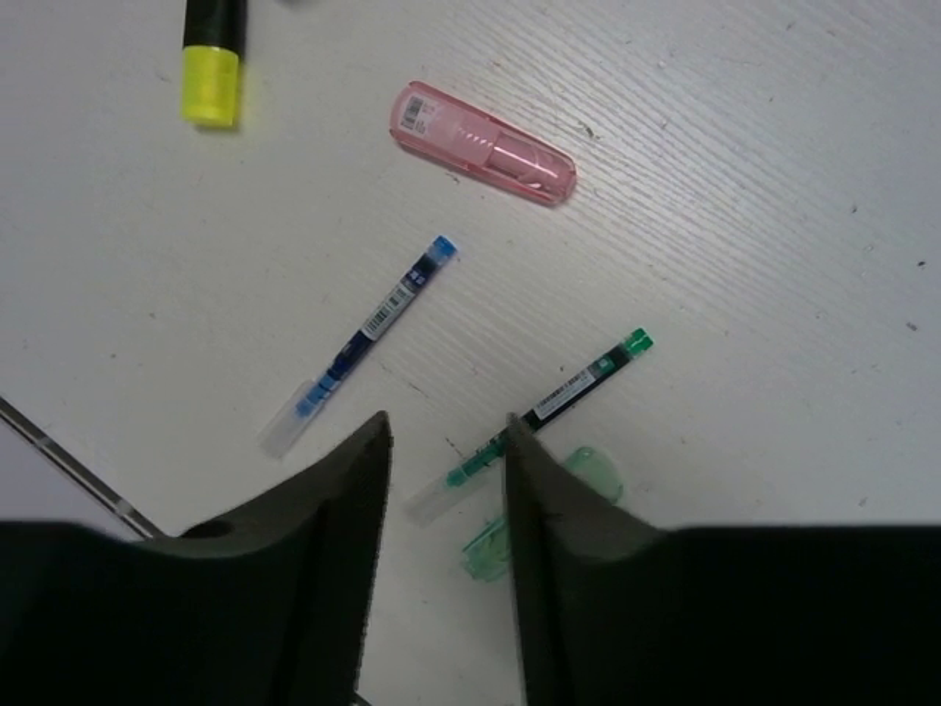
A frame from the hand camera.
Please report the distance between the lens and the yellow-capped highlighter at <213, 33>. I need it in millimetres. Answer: I'd estimate 266 millimetres.
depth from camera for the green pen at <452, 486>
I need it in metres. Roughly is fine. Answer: I'd estimate 0.27 metres.
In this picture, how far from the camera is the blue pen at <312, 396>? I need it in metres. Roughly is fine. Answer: That's 0.28 metres.
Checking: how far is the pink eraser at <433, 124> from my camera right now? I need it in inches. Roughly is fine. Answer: Looks like 10 inches.
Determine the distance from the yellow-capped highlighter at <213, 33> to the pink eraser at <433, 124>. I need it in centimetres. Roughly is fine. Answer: 12 centimetres
